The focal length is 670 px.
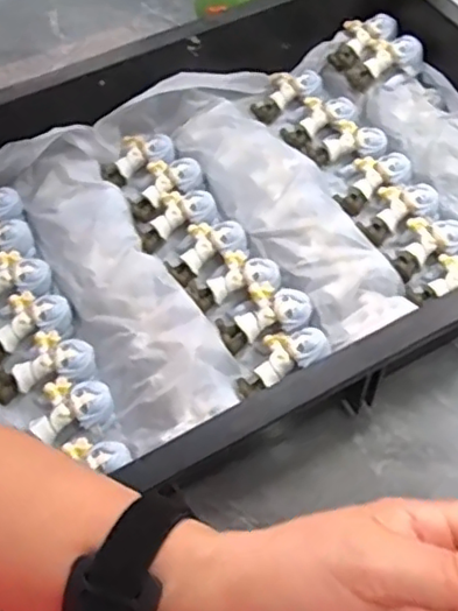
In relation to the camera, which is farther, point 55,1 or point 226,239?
point 55,1

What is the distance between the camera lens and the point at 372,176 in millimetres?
496

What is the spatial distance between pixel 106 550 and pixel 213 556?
4.1 centimetres

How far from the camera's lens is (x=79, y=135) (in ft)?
1.68

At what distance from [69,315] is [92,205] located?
0.281 ft

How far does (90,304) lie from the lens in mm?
462

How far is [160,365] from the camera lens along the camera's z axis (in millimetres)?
429

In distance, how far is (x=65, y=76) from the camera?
0.50 metres

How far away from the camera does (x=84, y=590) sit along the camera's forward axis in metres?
0.25

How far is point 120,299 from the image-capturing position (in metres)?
0.46

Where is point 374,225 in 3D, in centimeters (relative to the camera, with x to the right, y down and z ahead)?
(10.5, -5.9, 48.1)

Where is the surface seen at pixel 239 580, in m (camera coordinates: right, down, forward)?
(0.004, 0.091, 0.240)

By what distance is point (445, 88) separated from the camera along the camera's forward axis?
520 millimetres

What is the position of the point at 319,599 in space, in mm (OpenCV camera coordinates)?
(30, 94, 231)

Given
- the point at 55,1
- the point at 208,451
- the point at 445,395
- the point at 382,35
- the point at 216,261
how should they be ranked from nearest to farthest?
the point at 208,451 < the point at 445,395 < the point at 216,261 < the point at 382,35 < the point at 55,1

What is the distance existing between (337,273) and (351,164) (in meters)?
0.12

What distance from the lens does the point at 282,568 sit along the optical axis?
0.767ft

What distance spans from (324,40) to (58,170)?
0.828ft

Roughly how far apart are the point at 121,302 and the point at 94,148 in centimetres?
14.2

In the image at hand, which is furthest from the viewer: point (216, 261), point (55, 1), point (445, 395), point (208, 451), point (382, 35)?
point (55, 1)

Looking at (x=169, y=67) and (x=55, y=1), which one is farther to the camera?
(x=55, y=1)

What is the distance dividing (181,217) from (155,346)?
0.11 m

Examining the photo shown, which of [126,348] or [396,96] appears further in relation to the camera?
[396,96]
